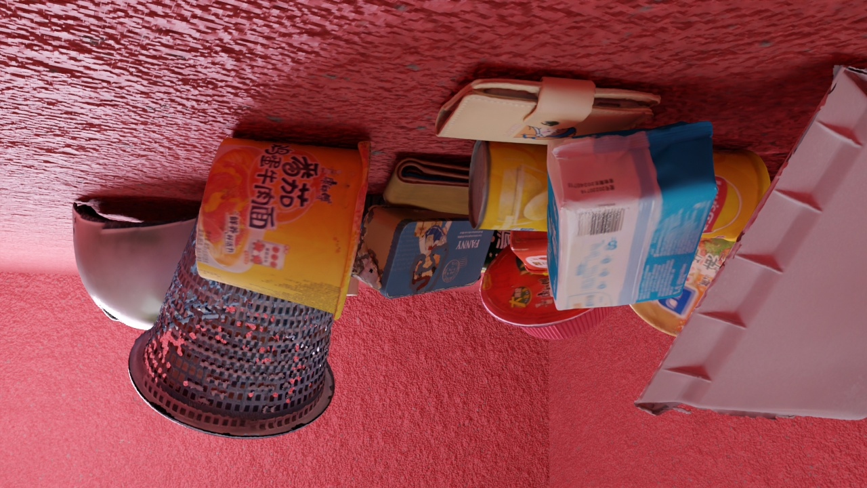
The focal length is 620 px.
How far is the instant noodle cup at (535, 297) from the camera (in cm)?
78.2
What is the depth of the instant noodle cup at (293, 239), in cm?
47.9
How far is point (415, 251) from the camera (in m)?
0.657
